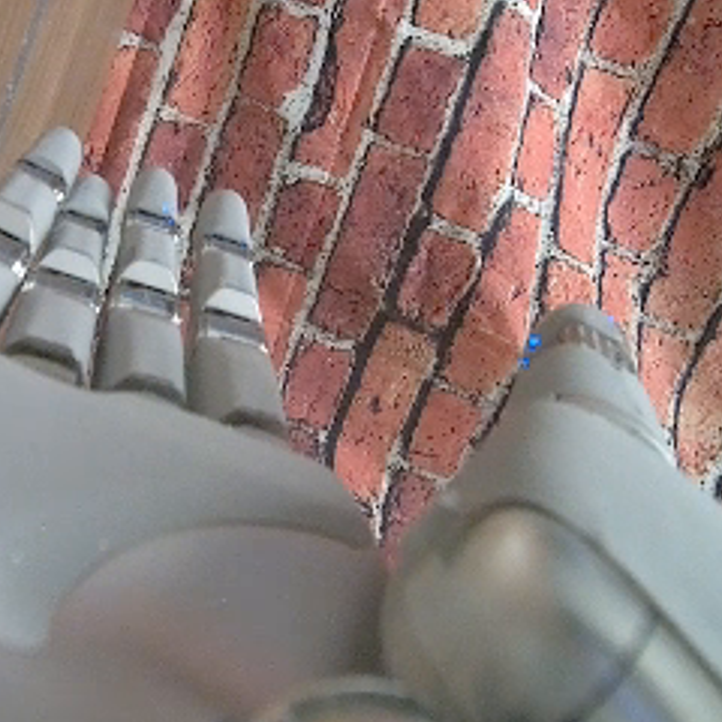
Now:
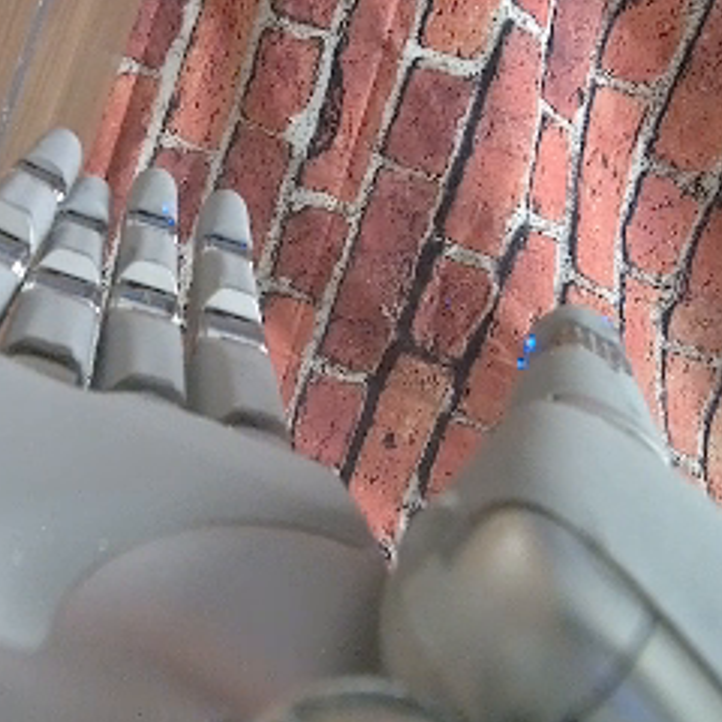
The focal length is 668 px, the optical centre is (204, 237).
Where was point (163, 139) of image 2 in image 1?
[162, 112]
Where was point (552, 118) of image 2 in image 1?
[539, 98]
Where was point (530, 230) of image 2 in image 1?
[515, 206]
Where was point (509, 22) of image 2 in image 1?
[501, 3]
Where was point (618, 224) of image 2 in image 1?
[600, 201]
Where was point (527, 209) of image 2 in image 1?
[512, 185]
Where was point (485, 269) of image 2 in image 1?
[470, 243]
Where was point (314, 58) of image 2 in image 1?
[309, 35]
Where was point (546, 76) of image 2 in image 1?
[535, 57]
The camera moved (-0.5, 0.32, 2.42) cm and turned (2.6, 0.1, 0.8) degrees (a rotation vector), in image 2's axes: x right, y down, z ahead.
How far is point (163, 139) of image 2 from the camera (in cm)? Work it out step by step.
Match in image 1: (162, 112)
Lens distortion: small, but non-square pixels can throw off triangulation
Depth ≈ 64.8 cm
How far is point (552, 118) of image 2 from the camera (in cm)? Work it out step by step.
Match in image 1: (539, 98)
Lens distortion: small, but non-square pixels can throw off triangulation
Depth ≈ 61.8 cm
